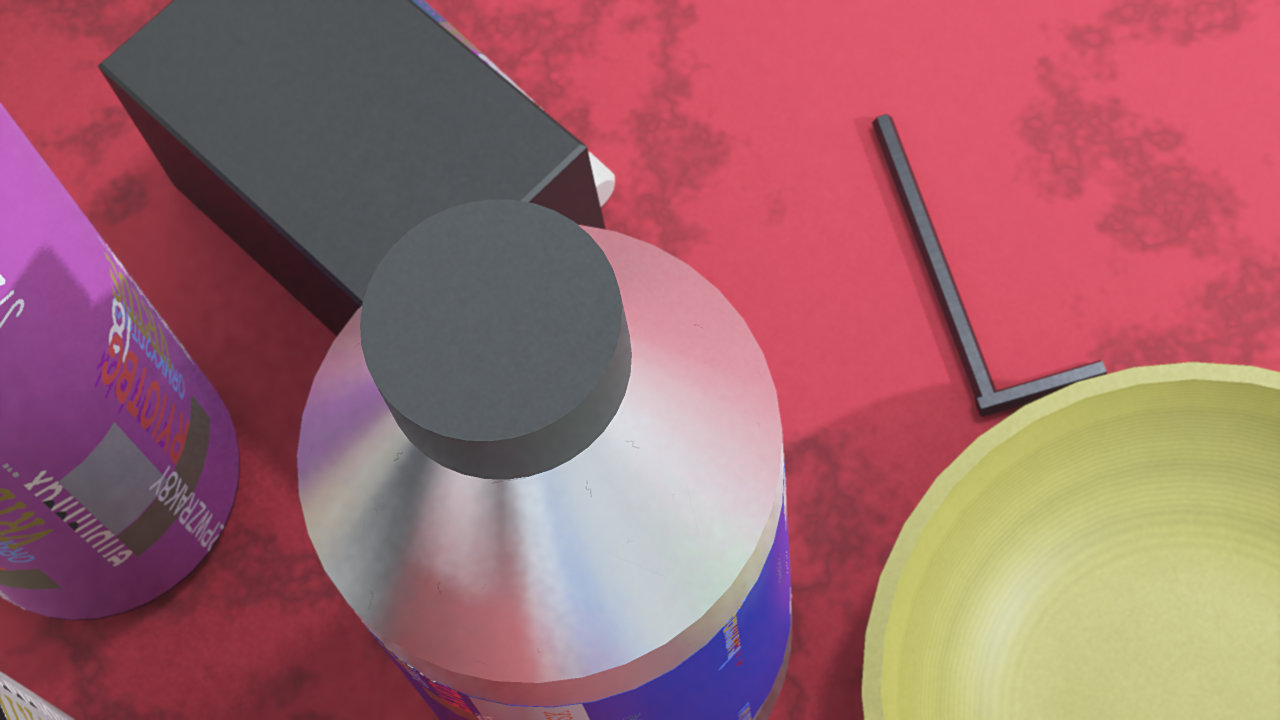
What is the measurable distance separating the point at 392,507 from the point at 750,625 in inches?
2.41

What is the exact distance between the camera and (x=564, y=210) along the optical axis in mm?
349

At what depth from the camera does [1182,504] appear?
347 millimetres

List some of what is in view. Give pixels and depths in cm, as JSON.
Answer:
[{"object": "bottle", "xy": [553, 476], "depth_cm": 24.0}, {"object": "block", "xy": [336, 132], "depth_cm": 34.3}]

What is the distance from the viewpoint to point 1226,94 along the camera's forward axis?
0.385 meters

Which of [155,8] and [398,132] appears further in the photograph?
[155,8]

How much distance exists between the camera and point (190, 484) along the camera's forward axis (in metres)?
0.343

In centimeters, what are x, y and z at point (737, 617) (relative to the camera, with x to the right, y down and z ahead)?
(1.3, 3.5, 27.3)

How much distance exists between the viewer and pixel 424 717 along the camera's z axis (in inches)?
13.83

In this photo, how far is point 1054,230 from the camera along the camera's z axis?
377mm

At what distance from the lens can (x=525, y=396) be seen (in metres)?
0.226

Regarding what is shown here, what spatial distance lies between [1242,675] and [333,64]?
0.185 metres

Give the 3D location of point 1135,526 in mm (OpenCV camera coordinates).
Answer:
(85, 29, 348)

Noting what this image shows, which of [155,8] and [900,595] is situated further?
[155,8]

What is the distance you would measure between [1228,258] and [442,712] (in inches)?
6.70

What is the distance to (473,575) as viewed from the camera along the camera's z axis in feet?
0.813

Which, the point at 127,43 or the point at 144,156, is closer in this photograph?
the point at 127,43

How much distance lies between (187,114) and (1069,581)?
0.560 ft
